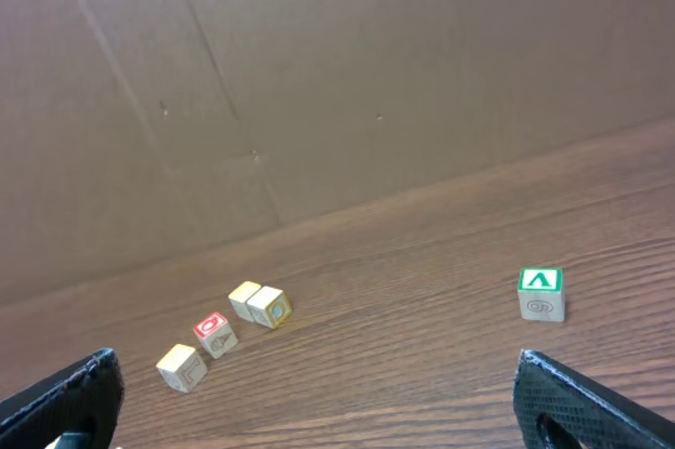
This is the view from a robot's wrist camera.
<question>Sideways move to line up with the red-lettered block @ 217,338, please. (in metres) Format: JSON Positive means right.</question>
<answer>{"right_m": -0.101}</answer>
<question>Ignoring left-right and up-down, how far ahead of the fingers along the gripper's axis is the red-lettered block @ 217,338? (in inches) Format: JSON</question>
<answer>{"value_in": 9.9}</answer>
